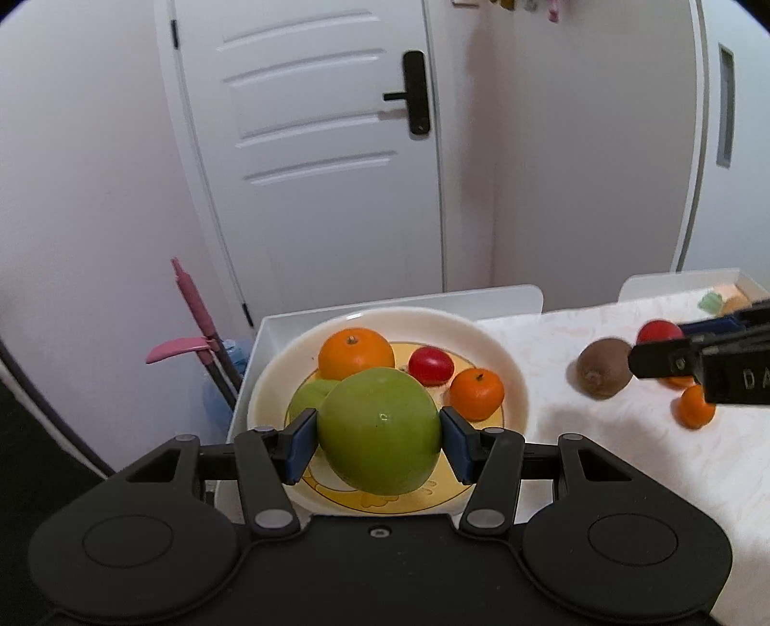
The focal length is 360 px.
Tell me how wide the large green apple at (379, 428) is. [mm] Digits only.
46
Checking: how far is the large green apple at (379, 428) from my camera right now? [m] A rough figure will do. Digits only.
0.12
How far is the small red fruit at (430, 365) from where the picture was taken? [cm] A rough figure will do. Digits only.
27
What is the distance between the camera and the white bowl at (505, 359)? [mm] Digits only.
264
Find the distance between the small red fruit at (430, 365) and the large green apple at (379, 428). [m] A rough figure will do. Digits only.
0.16
